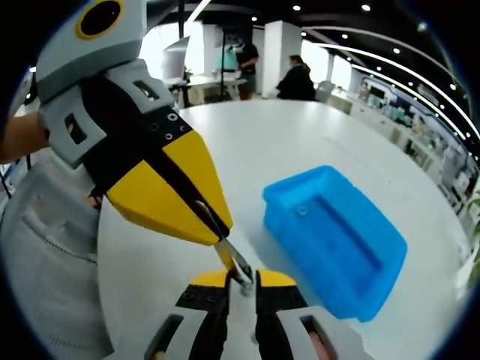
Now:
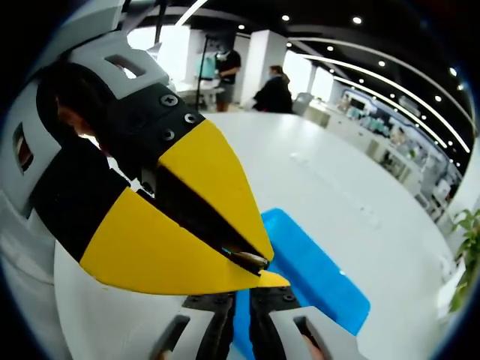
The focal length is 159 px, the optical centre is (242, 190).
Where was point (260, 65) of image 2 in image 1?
[278, 55]
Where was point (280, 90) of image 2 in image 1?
[303, 79]
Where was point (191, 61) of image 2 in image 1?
[209, 55]
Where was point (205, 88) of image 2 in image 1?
[228, 80]
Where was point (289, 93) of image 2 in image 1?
[311, 82]
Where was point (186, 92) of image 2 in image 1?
[209, 84]
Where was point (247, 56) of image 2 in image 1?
[264, 47]
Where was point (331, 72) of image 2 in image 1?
[348, 60]
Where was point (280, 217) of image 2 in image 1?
[327, 173]
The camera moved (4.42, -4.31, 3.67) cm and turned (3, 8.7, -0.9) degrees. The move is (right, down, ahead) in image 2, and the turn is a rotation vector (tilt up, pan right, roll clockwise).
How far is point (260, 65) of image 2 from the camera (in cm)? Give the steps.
Same point in image 1: (278, 55)
Lens distortion: too large to triangulate
Depth ≈ 263.8 cm
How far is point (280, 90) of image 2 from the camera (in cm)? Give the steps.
Same point in image 1: (303, 79)
Lens distortion: too large to triangulate
Depth ≈ 138.6 cm
